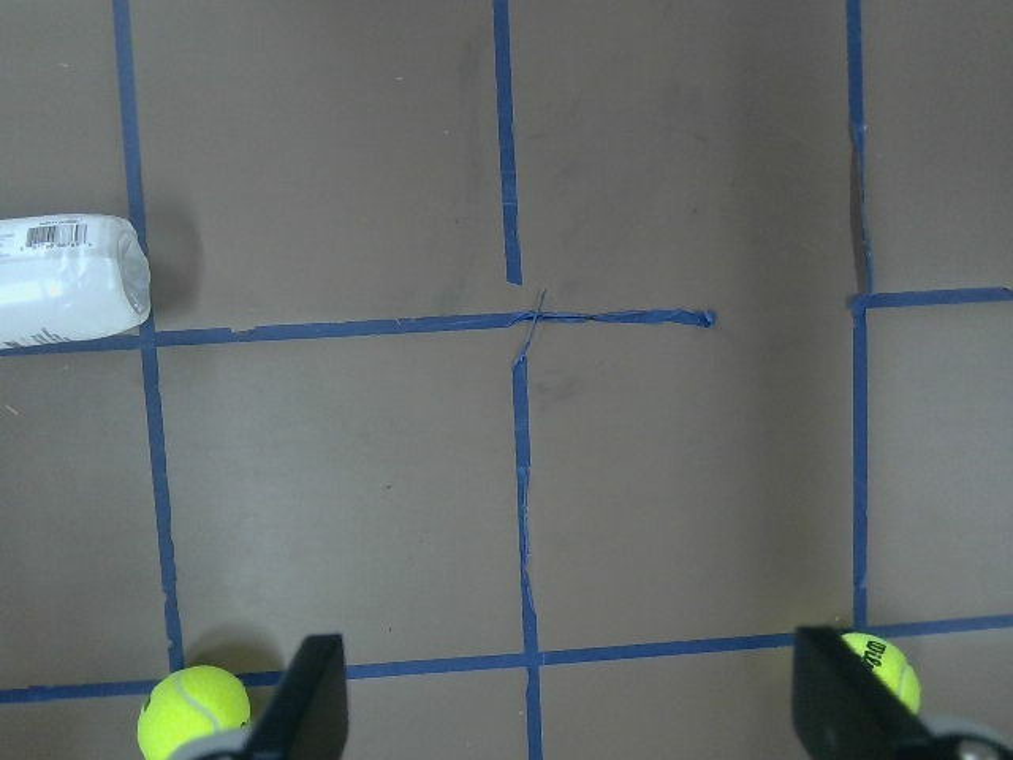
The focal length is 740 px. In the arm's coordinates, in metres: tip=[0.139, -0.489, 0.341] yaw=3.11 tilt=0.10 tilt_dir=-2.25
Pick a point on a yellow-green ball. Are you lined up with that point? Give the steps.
Yellow-green ball: at (201, 700)
Going straight down, the gripper lands at: (502, 455)
Error right in the picture ≈ -0.192 m
Error up in the picture ≈ -0.143 m
Picture right, in the arm's axes = (cos(yaw), sin(yaw)) = (cos(3.11), sin(3.11)) = (-1.000, 0.032)
Picture up, in the arm's axes = (-sin(yaw), cos(yaw)) = (-0.032, -1.000)
Move = error right × picture right + error up × picture up = -0.192 × (-1.000, 0.032) + (-0.143) × (-0.032, -1.000) = (0.197, 0.137) m
New position = tip + move = (0.139, -0.489) + (0.197, 0.137) = (0.336, -0.352) m
Distance to move = √(0.197² + 0.137²) = 0.240 m
Lined up (within 0.02 m)? 0.240 ≥ 0.02, so no
